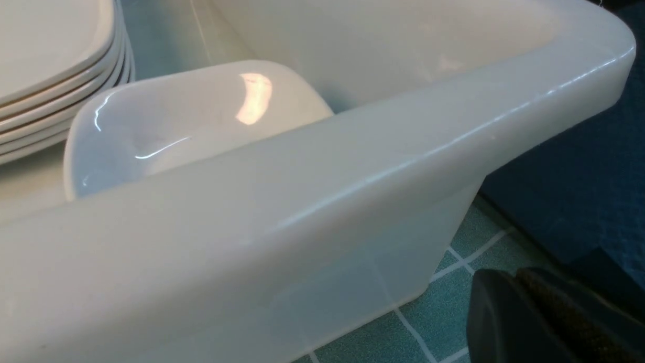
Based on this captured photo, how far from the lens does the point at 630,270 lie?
24.5 cm

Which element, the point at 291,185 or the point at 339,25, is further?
the point at 339,25

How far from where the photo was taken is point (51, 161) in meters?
0.320

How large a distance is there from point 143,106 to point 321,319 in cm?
15.1

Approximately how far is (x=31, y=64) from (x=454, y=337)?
1.047 ft

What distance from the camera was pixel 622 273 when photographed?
21.7 centimetres

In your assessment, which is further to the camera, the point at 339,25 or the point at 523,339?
the point at 339,25

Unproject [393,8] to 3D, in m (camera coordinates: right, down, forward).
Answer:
(0.033, -0.080, 0.221)

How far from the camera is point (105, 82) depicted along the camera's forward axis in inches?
12.07

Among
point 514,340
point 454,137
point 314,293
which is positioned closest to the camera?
point 514,340

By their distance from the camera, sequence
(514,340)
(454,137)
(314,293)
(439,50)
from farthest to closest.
(439,50) > (314,293) > (454,137) > (514,340)

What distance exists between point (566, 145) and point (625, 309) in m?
0.140

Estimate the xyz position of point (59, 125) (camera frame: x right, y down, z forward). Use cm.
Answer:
(-16.3, -3.5, 29.7)

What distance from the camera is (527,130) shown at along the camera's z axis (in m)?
0.120

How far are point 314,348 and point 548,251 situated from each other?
0.119 meters

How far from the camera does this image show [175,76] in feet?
0.862

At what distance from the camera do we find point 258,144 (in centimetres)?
10.5

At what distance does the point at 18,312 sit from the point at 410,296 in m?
0.178

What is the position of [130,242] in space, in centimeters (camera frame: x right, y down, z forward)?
(-3.5, 1.1, 8.8)

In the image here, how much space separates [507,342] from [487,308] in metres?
0.015

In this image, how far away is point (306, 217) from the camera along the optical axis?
9.6 cm

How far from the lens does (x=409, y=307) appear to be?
9.20 inches

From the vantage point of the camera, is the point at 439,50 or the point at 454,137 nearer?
the point at 454,137
